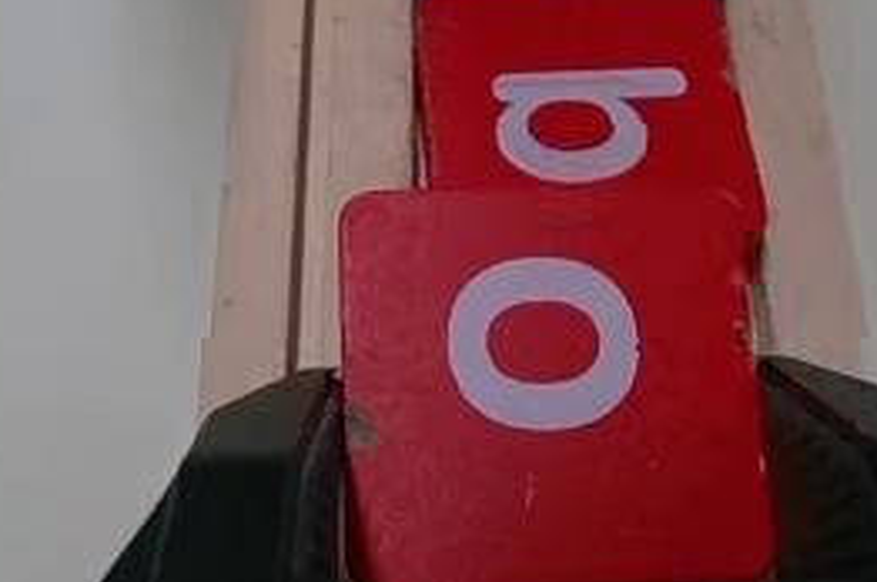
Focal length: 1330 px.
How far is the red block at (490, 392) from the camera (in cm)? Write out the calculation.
Real size: about 2.8 cm
Edges: (347, 398), (755, 381)
Size in the image = sqrt((755 - 347)^2 + (398 - 381)^2) = 408 px
Distance = focal length * real size / size in the image = 1330 * 2.8 / 408 = 9.1 cm
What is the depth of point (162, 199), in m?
0.135
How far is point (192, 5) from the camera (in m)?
0.145
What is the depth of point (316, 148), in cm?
11.9
